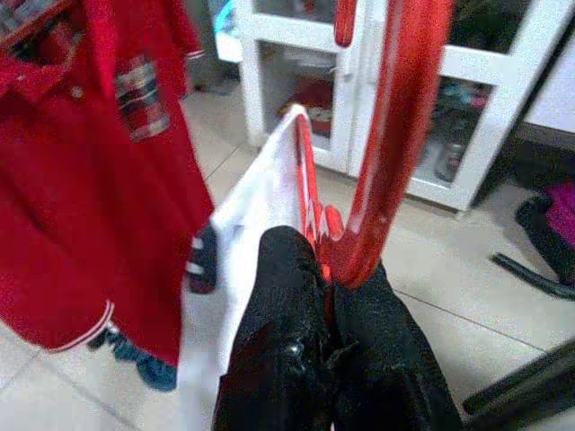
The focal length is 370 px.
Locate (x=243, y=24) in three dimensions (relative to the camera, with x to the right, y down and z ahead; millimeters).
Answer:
(-119, -488, 945)

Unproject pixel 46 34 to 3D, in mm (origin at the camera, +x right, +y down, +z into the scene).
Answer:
(-211, -154, 315)

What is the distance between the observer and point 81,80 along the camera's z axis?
1.092 feet

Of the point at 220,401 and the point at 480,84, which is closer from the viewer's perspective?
the point at 220,401

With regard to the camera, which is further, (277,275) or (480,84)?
(480,84)

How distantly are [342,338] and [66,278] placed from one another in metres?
0.31

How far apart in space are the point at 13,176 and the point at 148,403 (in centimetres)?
69.2

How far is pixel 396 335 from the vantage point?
6.1 cm

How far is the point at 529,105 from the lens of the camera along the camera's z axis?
799 mm

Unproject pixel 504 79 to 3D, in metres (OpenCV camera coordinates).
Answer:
(0.457, -0.280, 0.768)

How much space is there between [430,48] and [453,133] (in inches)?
42.36

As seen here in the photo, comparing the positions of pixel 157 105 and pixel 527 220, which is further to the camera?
pixel 527 220

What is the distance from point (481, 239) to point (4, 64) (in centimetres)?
107.4

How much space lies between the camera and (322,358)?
0.06m

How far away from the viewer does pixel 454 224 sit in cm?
105.4

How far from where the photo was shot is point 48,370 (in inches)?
32.92

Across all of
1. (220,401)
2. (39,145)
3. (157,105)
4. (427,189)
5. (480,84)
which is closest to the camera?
(220,401)

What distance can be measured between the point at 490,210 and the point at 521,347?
1.315ft

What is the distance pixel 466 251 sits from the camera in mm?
991

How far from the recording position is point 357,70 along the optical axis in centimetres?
89.3

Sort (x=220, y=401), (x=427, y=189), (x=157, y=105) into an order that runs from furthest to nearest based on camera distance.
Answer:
(x=427, y=189) > (x=157, y=105) > (x=220, y=401)

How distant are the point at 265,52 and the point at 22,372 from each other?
1.00 metres

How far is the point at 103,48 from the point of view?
340 millimetres
